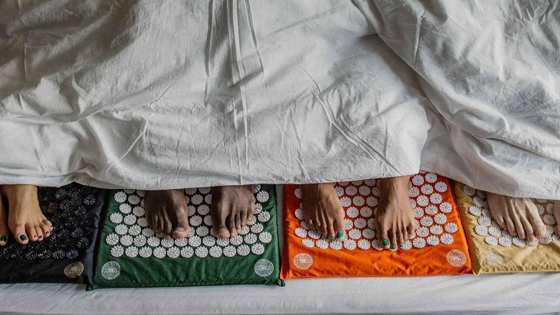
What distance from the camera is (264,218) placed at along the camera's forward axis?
1.26 m

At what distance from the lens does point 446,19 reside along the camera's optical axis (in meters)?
1.09

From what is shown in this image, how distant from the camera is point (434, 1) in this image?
1.11 metres

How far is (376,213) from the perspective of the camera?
1.26m

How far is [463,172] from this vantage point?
1.29 metres

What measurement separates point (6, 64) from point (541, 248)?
4.96 feet

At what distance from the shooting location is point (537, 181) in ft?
4.00

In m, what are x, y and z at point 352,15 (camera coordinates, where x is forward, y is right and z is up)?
(1.18, 0.19, 0.37)

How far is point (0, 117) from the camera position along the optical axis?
1.14 meters

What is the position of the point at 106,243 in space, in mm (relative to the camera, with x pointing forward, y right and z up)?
(1216, -463, -229)

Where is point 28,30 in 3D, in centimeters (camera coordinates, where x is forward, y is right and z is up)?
(125, -69, 35)

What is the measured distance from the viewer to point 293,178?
122 cm

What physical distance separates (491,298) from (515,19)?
0.70m

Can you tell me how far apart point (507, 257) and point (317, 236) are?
0.50 meters

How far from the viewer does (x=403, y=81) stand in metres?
1.24

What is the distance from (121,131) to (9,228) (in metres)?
0.40

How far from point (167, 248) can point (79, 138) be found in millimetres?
373

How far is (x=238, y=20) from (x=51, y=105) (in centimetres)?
52
